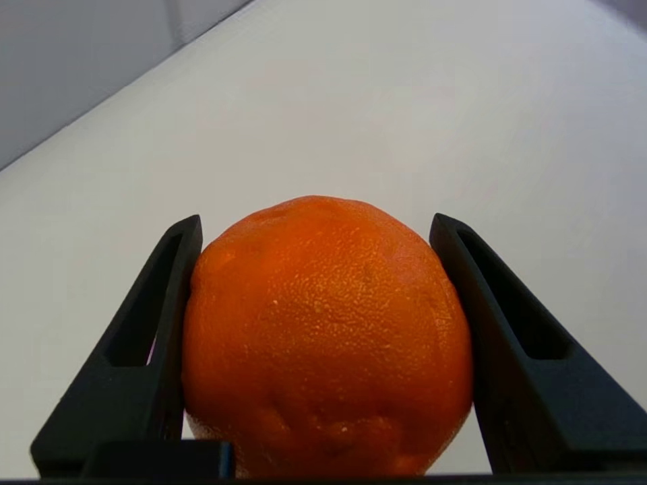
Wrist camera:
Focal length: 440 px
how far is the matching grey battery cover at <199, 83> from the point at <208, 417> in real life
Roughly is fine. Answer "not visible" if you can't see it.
not visible
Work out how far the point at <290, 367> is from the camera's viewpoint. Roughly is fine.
roughly 0.08 meters
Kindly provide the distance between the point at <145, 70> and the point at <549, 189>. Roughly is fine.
roughly 0.38 meters
